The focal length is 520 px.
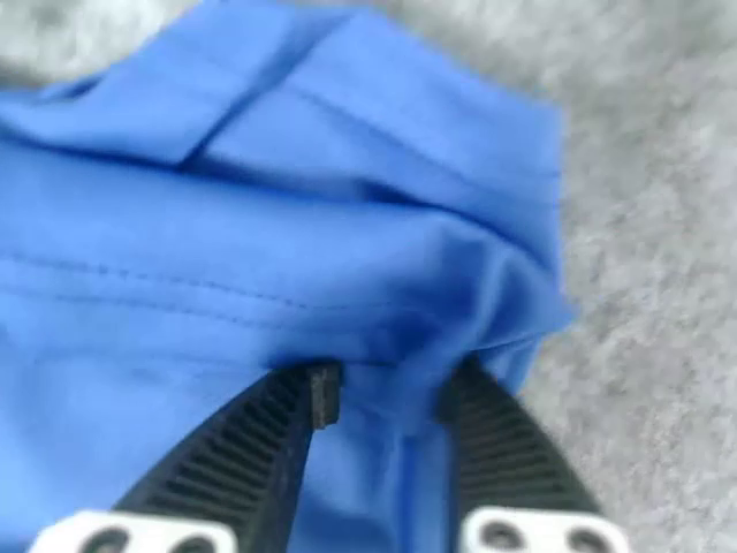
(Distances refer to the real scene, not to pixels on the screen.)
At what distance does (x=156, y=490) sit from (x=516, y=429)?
6.3 centimetres

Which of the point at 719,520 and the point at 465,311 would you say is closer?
the point at 465,311

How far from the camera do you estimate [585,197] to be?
0.121 meters

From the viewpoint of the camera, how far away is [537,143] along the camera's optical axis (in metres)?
0.111

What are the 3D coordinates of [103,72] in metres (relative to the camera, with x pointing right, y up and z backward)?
(-0.055, 0.041, -0.104)

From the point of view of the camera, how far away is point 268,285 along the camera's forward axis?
11.6cm

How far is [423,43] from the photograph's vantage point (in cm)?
10.7

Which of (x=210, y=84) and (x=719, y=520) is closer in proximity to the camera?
(x=210, y=84)

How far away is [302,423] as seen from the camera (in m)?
0.108

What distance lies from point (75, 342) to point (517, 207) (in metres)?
0.104

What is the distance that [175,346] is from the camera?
120 millimetres

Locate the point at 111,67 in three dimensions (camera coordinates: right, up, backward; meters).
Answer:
(-0.054, 0.042, -0.104)

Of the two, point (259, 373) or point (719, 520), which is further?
point (719, 520)

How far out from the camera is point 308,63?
0.105 meters

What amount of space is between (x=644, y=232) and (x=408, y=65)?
6.9 centimetres

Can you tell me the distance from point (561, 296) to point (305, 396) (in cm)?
6.2

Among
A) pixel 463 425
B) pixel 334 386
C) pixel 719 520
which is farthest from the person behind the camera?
pixel 719 520

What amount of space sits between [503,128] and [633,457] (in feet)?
0.325

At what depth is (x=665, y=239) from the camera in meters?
0.126

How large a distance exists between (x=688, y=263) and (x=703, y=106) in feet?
0.121

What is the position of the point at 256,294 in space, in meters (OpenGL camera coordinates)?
(-0.028, -0.004, -0.117)

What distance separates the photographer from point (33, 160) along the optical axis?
0.347 feet

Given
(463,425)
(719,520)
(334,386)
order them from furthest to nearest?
(719,520) → (334,386) → (463,425)
